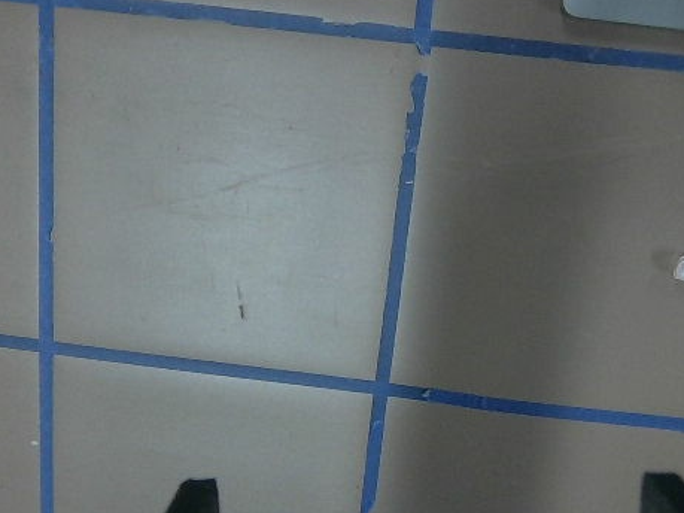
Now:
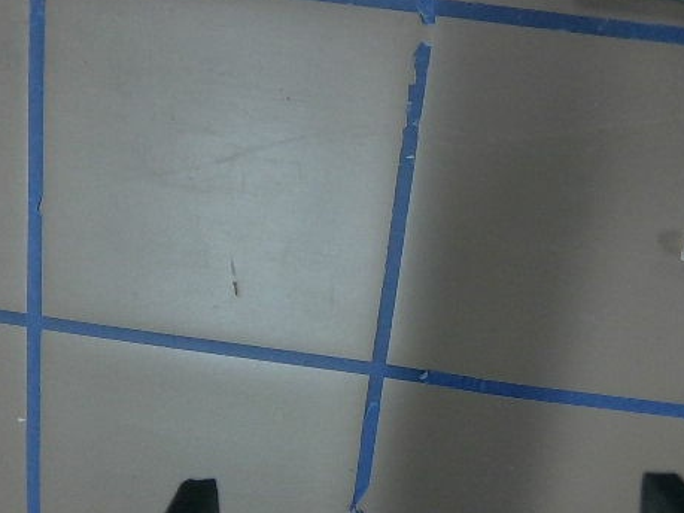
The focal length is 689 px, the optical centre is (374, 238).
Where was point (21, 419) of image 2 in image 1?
[34, 443]
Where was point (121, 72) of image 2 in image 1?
[128, 105]
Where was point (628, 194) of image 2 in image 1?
[621, 215]
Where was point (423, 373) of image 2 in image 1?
[426, 391]
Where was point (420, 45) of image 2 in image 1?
[417, 75]
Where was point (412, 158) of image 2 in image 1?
[411, 184]
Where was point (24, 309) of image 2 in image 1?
[36, 335]
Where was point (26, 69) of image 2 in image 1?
[36, 103]
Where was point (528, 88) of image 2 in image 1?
[522, 115]
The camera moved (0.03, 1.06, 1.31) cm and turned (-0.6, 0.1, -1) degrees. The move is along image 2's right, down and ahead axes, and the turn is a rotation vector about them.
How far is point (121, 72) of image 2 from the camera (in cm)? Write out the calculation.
Same point in image 1: (128, 105)
Lens distortion: small
Without the rotation = (128, 105) rotated by (0.6, -0.1, 1) degrees = (129, 93)
Shift in y = 93 - 72 = 21 px
Pixels from centre = 93 - 238 = -145 px
Depth = (focal length · move down - pixels from centre · move ahead) / shift = (689 · 1.06 - (-145) · 1.31) / 21 = (730.34 - (-189.95)) / 21 = 920.29 / 21 = 43.8 cm
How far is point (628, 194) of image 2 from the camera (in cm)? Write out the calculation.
Same point in image 1: (621, 215)
Lens distortion: small
Without the rotation = (621, 215) rotated by (0.6, -0.1, 1) degrees = (620, 212)
Shift in y = 212 - 194 = 18 px
Pixels from centre = 212 - 238 = -26 px
Depth = (focal length · move down - pixels from centre · move ahead) / shift = (689 · 1.06 - (-26) · 1.31) / 18 = (730.34 - (-34.06)) / 18 = 764.4 / 18 = 42.5 cm
